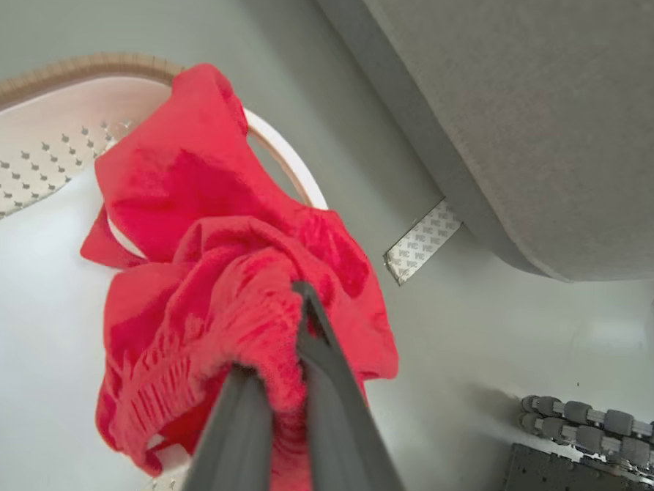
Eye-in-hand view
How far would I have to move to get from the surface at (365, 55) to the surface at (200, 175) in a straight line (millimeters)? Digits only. 259
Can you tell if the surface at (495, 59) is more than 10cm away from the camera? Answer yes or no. Yes.
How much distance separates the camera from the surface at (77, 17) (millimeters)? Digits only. 324
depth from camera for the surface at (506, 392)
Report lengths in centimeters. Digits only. 47.3
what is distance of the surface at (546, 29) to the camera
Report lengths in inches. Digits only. 9.5
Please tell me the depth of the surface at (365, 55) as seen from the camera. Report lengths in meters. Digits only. 0.359
